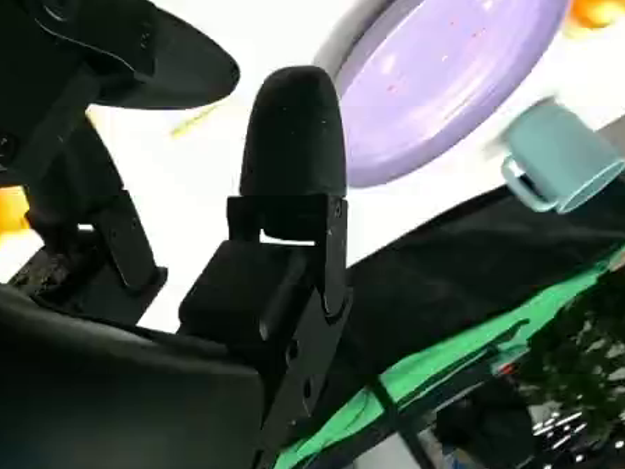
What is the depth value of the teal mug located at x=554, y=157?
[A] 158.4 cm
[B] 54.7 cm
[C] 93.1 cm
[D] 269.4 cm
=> B
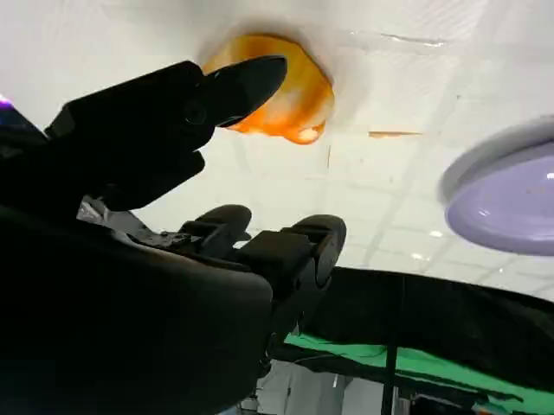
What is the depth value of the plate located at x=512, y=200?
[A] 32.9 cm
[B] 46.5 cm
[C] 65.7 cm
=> A
